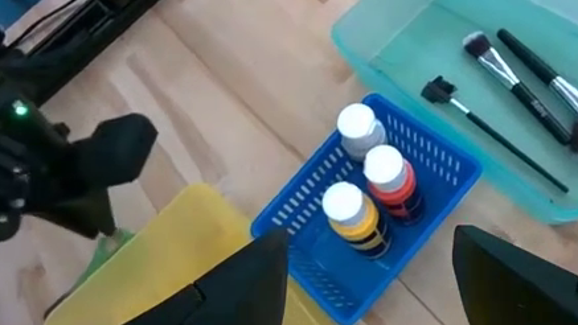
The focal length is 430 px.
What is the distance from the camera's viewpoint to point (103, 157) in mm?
324

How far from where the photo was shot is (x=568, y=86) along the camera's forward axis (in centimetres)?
33.5

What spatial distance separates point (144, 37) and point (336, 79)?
0.921 feet

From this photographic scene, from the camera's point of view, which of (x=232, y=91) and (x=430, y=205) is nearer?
(x=430, y=205)

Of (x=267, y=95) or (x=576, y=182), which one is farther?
(x=267, y=95)

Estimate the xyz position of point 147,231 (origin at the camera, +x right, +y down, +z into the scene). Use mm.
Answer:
(-118, 59, 376)

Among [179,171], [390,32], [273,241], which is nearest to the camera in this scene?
[273,241]

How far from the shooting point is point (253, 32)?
0.511 metres

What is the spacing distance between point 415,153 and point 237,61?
0.803 feet

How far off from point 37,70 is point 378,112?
17.55 inches

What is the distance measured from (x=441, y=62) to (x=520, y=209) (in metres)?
0.160

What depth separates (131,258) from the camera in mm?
384

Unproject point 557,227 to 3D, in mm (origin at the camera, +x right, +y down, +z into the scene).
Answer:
(208, 50, 309)

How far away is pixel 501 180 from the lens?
30.7 centimetres

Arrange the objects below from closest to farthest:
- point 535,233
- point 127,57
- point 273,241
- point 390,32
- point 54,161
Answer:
point 273,241
point 535,233
point 54,161
point 390,32
point 127,57

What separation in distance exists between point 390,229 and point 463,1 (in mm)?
248

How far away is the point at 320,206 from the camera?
38.6cm

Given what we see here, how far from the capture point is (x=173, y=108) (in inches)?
20.06

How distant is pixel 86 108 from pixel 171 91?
0.122 m

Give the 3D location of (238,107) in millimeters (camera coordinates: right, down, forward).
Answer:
(-52, -59, 474)

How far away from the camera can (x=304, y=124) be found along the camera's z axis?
1.423ft

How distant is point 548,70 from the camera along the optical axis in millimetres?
347

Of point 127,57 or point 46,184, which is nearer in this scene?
point 46,184
